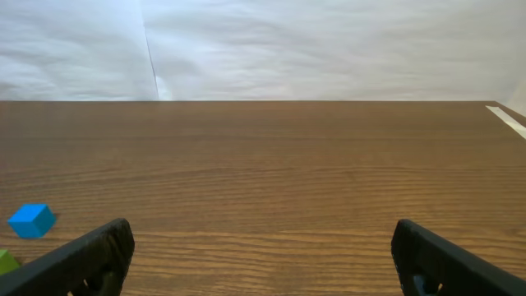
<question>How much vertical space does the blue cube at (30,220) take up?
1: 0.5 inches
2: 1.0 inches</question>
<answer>2</answer>
